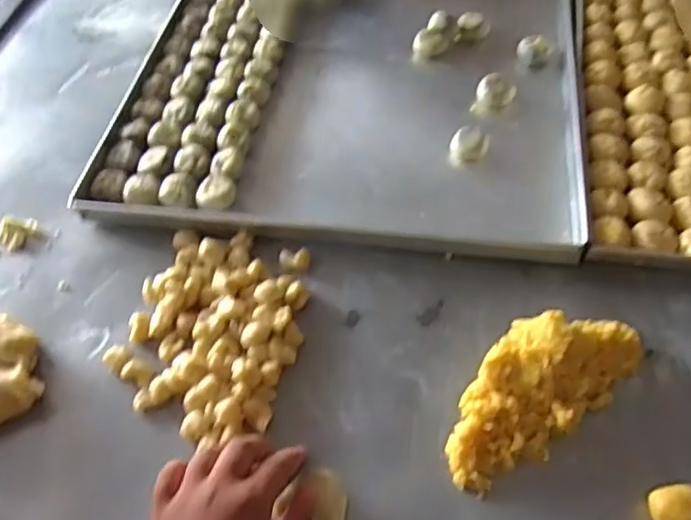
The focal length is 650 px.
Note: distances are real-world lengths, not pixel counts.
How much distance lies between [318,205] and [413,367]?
0.202 m

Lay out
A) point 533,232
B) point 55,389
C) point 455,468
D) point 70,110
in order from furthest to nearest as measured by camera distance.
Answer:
point 70,110, point 533,232, point 55,389, point 455,468

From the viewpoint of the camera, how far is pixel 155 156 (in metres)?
0.694

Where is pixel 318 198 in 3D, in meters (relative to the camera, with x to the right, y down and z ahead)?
(-0.028, -0.064, 0.667)

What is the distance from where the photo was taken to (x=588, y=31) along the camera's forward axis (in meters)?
0.767

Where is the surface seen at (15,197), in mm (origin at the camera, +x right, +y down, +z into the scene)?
(-358, -68, 697)

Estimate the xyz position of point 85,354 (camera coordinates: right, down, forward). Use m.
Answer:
(-0.234, 0.085, 0.582)

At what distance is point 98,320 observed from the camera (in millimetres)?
604

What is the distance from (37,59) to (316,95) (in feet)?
1.210

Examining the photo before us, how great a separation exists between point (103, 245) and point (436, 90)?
0.414 meters

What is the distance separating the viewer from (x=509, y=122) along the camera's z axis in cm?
73.2

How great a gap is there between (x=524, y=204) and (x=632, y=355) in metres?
0.184

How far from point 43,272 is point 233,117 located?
0.258 meters

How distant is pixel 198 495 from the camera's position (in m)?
0.432

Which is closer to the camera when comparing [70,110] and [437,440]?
[437,440]

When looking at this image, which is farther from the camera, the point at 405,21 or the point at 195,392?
the point at 405,21

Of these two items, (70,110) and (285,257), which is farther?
(70,110)

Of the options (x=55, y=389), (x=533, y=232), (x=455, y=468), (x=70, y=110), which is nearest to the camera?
(x=455, y=468)

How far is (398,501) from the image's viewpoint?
0.491 metres

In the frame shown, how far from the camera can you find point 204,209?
649 millimetres

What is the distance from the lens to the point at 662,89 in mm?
718

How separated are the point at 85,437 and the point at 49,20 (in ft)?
2.013

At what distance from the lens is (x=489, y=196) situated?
0.657 meters
